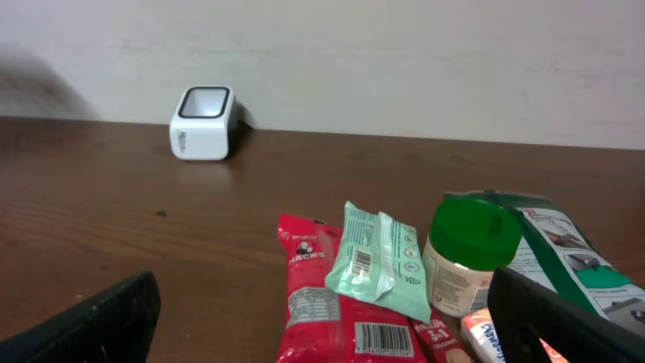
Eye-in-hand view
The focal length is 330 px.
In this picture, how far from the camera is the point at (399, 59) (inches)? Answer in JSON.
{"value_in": 21}
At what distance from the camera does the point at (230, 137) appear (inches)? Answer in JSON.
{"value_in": 20}
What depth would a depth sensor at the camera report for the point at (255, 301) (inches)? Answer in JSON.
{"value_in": 11}
